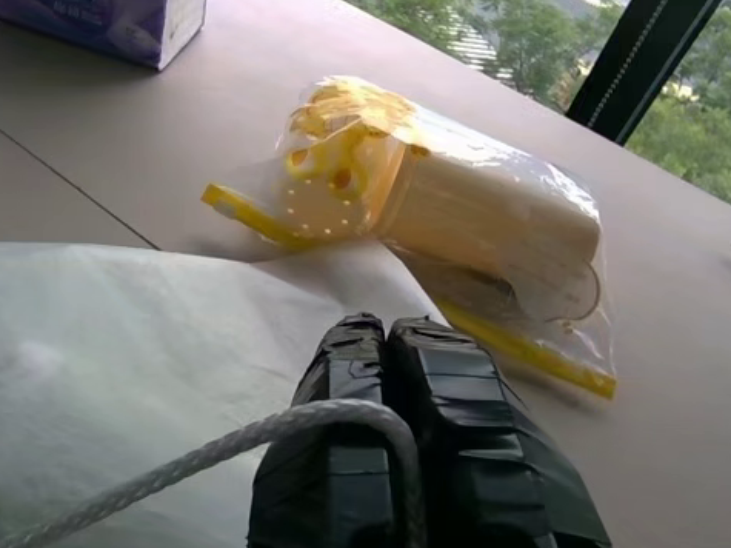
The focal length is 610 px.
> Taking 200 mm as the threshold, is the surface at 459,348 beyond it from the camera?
no
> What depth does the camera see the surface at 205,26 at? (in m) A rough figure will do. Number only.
0.47
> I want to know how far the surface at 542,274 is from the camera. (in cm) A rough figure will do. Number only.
32
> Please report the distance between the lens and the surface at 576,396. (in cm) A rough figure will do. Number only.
29
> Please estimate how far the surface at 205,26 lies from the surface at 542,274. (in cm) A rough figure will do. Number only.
33
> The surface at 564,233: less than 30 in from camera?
yes
